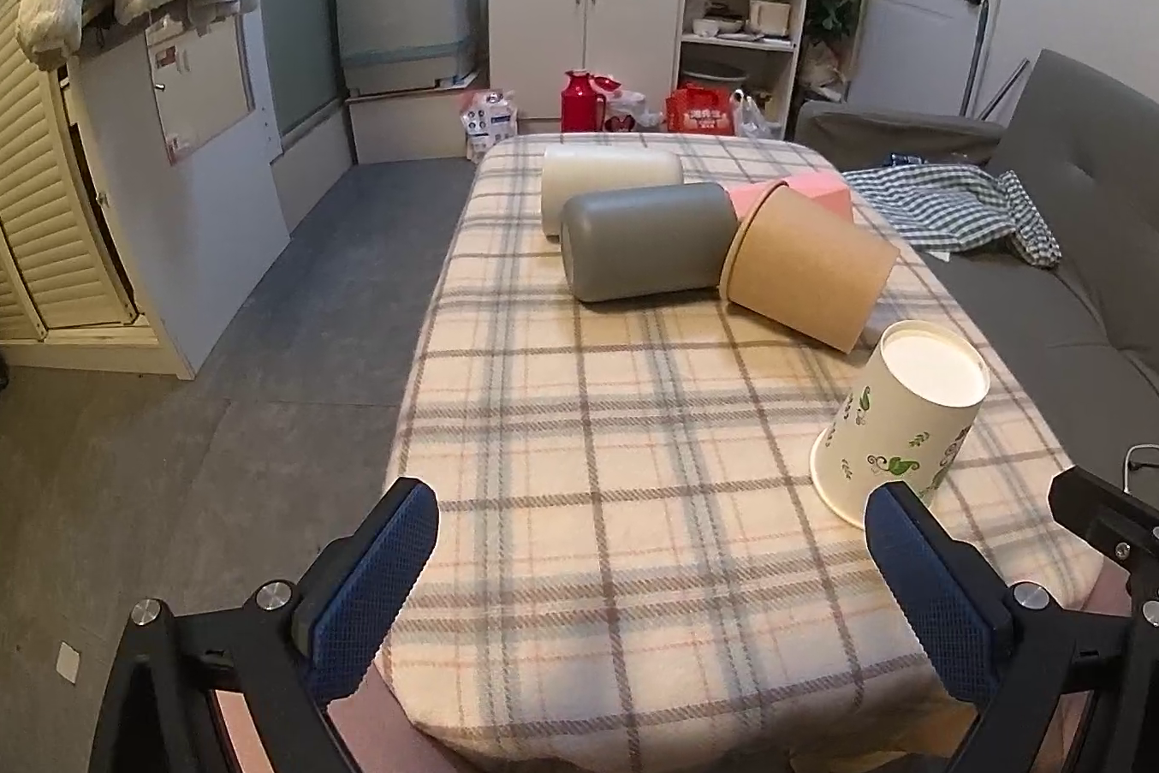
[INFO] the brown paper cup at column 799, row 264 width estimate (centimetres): 8.8
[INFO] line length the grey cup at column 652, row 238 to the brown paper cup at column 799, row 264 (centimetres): 8.8
